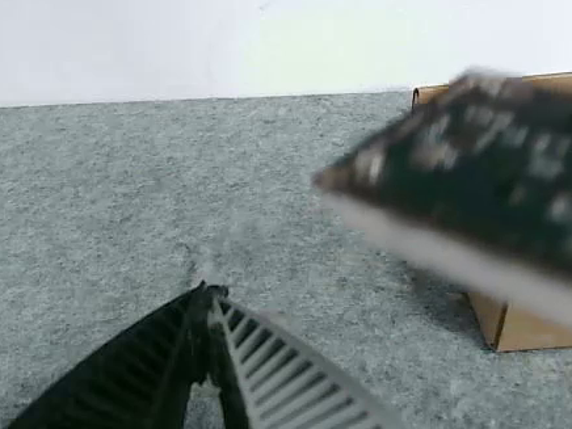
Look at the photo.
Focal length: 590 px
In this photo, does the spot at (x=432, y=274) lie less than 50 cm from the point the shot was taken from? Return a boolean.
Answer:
True
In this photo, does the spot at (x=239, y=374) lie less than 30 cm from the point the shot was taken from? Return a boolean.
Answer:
True
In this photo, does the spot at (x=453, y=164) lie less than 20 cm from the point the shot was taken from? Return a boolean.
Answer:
True
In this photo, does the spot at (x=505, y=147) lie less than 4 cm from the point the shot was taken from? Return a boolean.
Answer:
False
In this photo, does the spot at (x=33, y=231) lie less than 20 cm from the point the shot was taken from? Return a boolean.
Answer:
False
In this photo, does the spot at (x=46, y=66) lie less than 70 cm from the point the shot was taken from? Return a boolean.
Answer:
True
